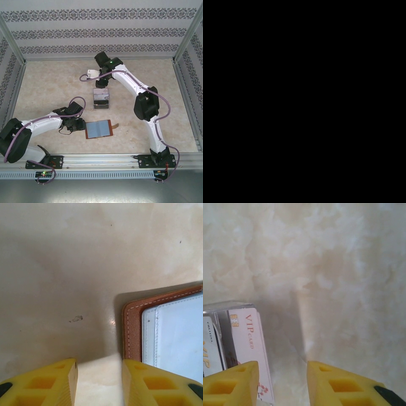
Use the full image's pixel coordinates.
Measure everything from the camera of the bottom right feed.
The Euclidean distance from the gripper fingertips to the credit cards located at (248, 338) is 62 mm.
